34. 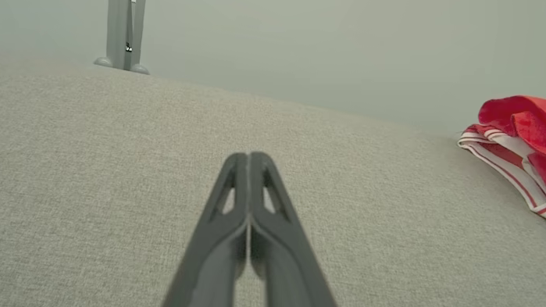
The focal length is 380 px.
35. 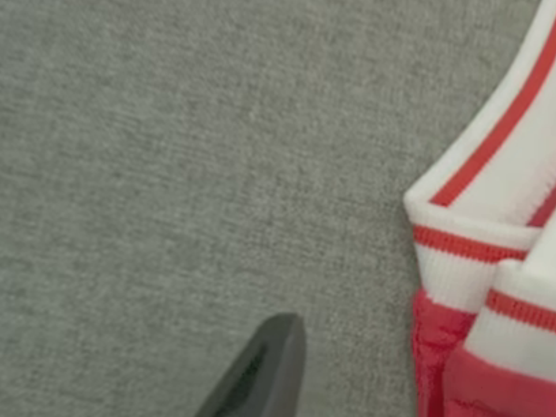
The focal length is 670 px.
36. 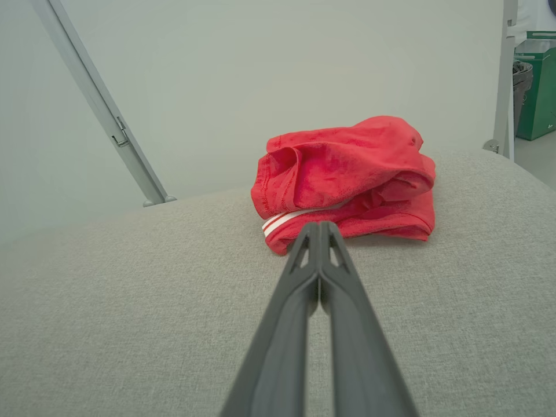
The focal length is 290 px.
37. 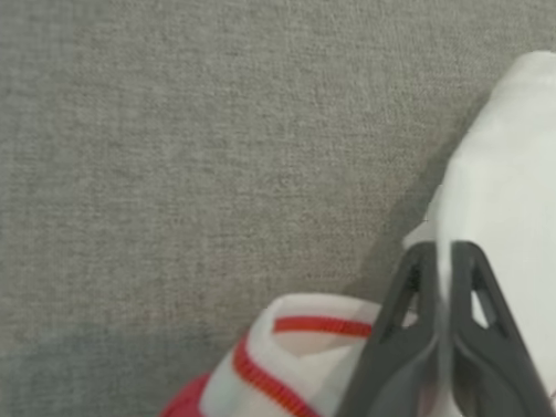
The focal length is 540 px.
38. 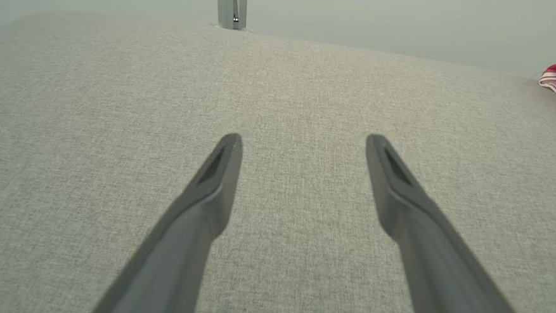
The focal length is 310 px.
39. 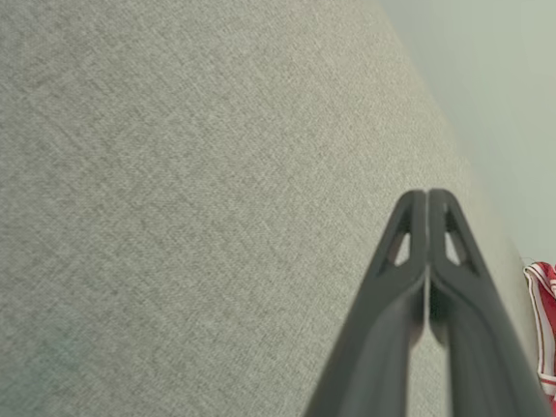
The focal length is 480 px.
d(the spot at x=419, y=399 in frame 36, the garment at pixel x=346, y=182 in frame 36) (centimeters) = 16.3
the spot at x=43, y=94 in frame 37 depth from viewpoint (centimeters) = 13.5
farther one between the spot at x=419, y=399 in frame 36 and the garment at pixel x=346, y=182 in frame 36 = garment at pixel x=346, y=182 in frame 36
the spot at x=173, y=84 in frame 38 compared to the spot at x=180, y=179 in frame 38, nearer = spot at x=180, y=179 in frame 38
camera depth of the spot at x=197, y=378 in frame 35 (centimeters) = 11.7
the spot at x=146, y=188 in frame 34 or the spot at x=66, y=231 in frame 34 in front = spot at x=66, y=231 in frame 34
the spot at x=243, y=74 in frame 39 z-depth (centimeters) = 21.8
